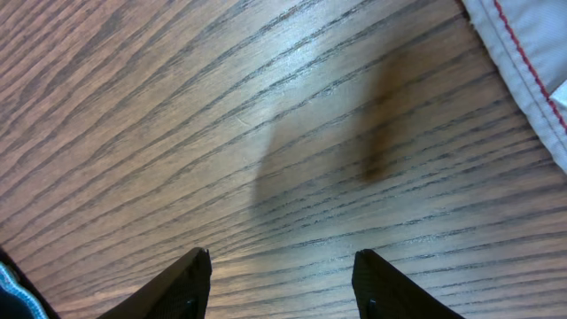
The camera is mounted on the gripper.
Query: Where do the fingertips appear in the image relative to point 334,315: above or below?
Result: In the image, the fingertips are above point 334,315.
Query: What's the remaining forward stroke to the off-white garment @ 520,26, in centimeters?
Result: About 1.9 centimeters, forward only.
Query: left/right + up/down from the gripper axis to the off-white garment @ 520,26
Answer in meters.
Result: It's 0.069 meters to the right and 0.072 meters up in the gripper's frame.
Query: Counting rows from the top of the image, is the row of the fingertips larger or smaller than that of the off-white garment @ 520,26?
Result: The row number is larger for the fingertips.
